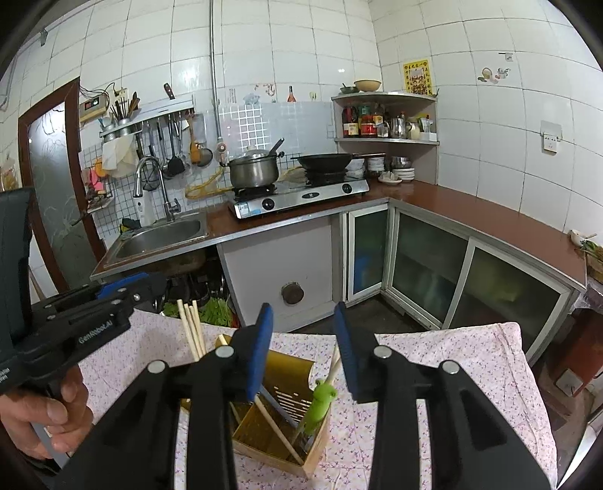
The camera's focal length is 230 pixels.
1. Estimate depth: the surface at [337, 171].
It's roughly 4.0 feet from the lens.
2. Say which is nearer to the lens: the surface at [292, 147] or the surface at [262, 200].
Closer: the surface at [262, 200]
3. Measure the surface at [292, 147] to the surface at [464, 321], straight line.
It comes to 4.8 feet.
4. What's the range from the camera to the surface at [277, 90]?
Looks like 4.1 feet.
